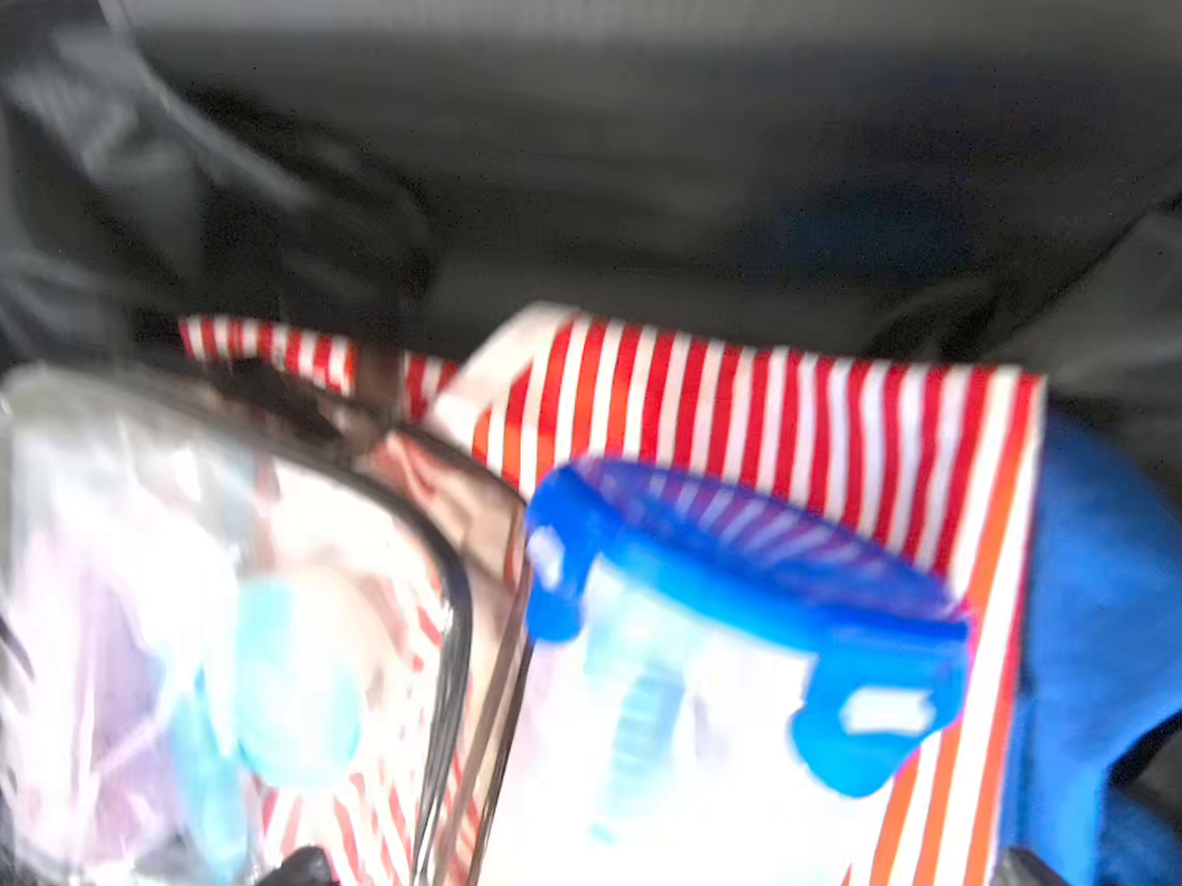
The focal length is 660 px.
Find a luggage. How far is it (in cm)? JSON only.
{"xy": [935, 112], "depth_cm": 11.3}
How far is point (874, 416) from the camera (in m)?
0.161
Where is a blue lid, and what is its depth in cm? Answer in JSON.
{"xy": [770, 570], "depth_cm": 13.2}
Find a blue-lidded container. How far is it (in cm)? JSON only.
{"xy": [750, 656], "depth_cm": 13.0}
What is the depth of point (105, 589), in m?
0.186
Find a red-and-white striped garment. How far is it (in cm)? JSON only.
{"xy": [895, 446], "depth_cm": 15.8}
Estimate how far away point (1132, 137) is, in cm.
10.7
